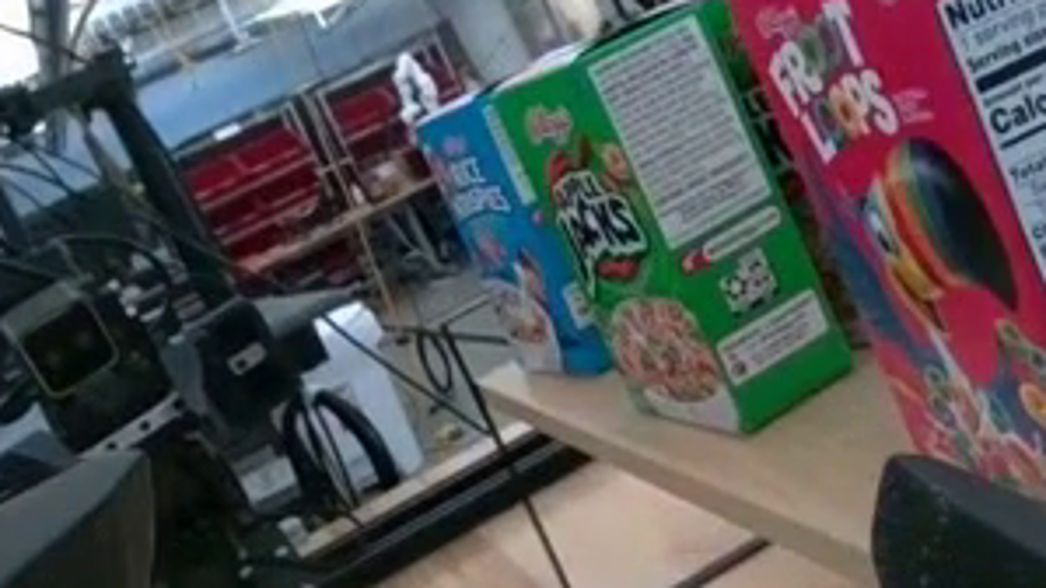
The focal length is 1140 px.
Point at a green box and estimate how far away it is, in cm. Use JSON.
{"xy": [624, 117], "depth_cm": 31.3}
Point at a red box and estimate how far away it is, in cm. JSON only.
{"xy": [974, 43], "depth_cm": 17.6}
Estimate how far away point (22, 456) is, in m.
0.560
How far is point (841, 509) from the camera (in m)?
0.266
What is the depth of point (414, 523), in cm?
80.8
